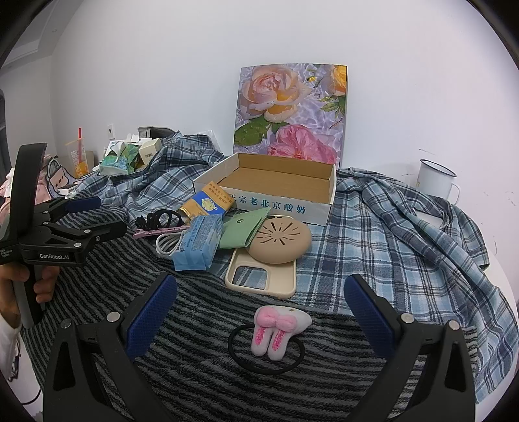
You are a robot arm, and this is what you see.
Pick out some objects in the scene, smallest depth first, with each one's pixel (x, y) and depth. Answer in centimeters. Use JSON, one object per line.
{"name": "black cable", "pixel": [251, 368], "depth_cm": 10.5}
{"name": "bunny hair tie", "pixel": [274, 326], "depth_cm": 12.7}
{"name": "blue tissue pack", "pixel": [198, 246], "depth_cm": 19.6}
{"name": "beige phone case", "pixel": [280, 282], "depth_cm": 20.0}
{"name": "tan round case", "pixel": [281, 240], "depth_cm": 22.9}
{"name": "white cable", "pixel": [166, 244], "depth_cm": 23.6}
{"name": "black cable", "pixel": [152, 222], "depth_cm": 23.7}
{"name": "green pouch", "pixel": [239, 231], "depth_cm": 23.8}
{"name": "yellow snack box", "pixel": [211, 199], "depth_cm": 29.6}
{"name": "open cardboard box", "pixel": [304, 191], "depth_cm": 38.7}
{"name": "floral picture board", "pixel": [296, 110], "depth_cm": 44.2}

